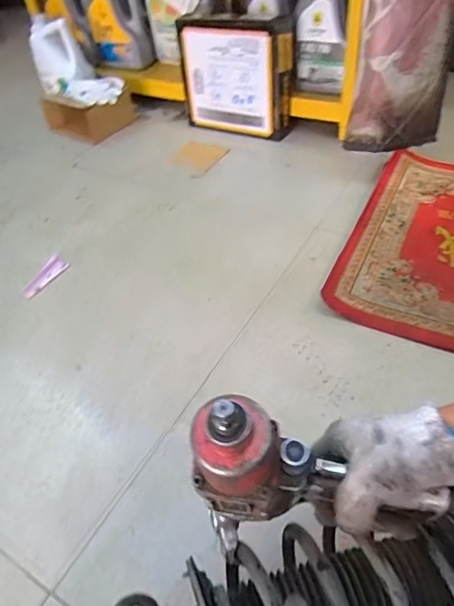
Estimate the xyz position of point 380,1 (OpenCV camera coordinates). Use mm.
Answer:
(304, -598, 886)

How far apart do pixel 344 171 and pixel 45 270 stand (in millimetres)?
785

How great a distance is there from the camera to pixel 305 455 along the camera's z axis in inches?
13.78

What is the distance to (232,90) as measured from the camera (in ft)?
4.237

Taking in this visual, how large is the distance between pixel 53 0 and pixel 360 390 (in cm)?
162.3

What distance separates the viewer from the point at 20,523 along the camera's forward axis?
2.050 ft

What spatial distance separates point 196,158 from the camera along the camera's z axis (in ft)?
4.230

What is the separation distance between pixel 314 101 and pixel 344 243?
534 mm

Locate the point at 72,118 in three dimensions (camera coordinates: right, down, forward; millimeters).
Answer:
(-498, -594, 1442)

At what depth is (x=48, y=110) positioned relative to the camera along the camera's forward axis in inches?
57.52

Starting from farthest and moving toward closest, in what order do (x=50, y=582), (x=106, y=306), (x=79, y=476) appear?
(x=106, y=306) > (x=79, y=476) > (x=50, y=582)

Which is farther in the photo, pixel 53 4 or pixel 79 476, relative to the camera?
pixel 53 4

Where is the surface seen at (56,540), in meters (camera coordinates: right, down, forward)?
(-0.221, 0.308, 0.604)

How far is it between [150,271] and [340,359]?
0.442m

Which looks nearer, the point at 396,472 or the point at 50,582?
the point at 396,472

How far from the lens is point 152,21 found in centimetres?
156.5

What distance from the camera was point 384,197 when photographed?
1.049 metres

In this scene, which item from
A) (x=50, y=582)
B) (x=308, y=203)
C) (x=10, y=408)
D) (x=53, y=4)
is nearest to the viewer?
(x=50, y=582)

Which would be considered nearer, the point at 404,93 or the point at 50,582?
the point at 50,582

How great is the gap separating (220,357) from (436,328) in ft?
1.216

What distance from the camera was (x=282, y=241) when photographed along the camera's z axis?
101.7 centimetres

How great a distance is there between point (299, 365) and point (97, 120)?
1.086 metres

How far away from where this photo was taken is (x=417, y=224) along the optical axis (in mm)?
984
